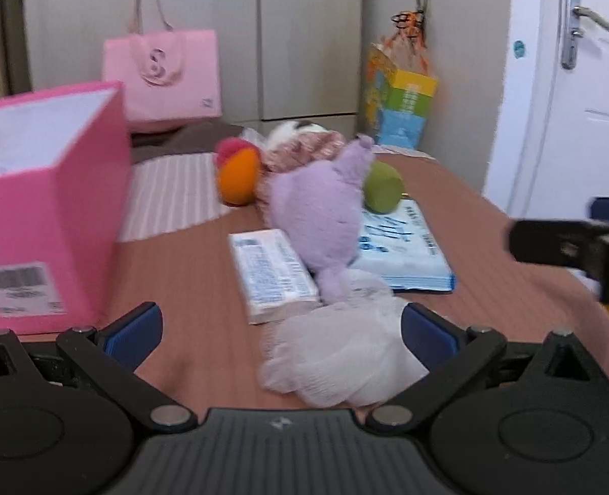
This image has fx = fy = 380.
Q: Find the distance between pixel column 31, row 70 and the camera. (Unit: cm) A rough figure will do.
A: About 77 centimetres
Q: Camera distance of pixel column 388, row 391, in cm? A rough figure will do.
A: About 16 centimetres
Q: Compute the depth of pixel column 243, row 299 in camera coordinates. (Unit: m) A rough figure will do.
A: About 0.24 metres
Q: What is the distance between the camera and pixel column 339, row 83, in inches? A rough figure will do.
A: About 45 inches
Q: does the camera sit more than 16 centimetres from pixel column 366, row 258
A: Yes
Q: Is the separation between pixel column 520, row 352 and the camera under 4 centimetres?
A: No
